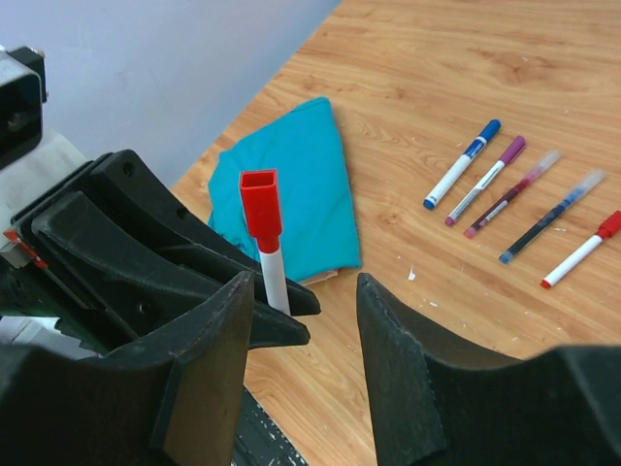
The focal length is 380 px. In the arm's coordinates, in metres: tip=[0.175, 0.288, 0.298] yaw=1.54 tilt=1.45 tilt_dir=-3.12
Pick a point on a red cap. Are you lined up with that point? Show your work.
Red cap: at (257, 184)
Spot straight below the gripper: (417, 396)
Offset right in the image ≈ 0.002 m
Offset up in the image ≈ 0.023 m
Image right, in the arm's axes = (cos(yaw), sin(yaw)) = (cos(1.54), sin(1.54)) = (0.031, 1.000)
Image up, in the arm's axes = (-sin(yaw), cos(yaw)) = (-1.000, 0.031)
Move = offset right × image right + offset up × image up = 0.002 × (0.031, 1.000) + 0.023 × (-1.000, 0.031) = (-0.023, 0.003) m
Target = tip + move = (0.175, 0.288) + (-0.023, 0.003) = (0.152, 0.291) m
Length of the move = √((-0.023)² + 0.003²) = 0.023 m
Lined up (within 0.02 m)? 0.023 ≥ 0.02, so no
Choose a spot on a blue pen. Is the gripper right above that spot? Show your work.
Blue pen: at (492, 128)
Spot straight below the gripper: (417, 396)
Offset right in the image ≈ 0.142 m
Offset up in the image ≈ 0.299 m
Image right, in the arm's axes = (cos(yaw), sin(yaw)) = (cos(1.54), sin(1.54)) = (0.031, 1.000)
Image up, in the arm's axes = (-sin(yaw), cos(yaw)) = (-1.000, 0.031)
Move = offset right × image right + offset up × image up = 0.142 × (0.031, 1.000) + 0.299 × (-1.000, 0.031) = (-0.295, 0.151) m
Target = tip + move = (0.175, 0.288) + (-0.295, 0.151) = (-0.120, 0.439) m
Length of the move = √((-0.295)² + 0.151²) = 0.331 m
Lined up (within 0.02 m)? 0.331 ≥ 0.02, so no
